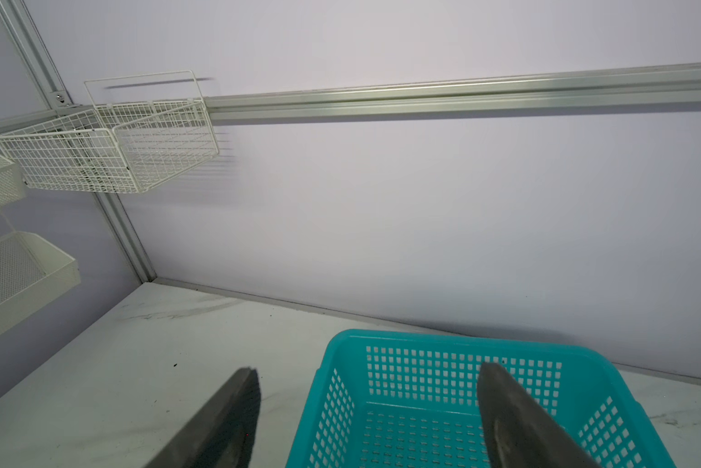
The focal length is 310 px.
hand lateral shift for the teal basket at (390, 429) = 38 mm right
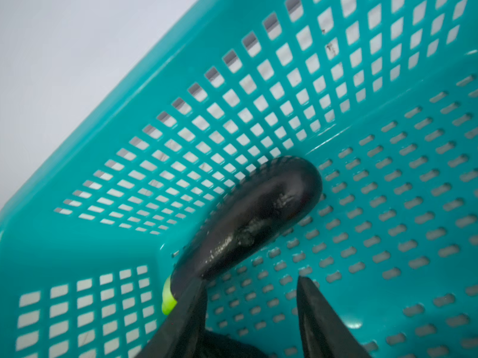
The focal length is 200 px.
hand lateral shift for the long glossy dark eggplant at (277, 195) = 18 mm right
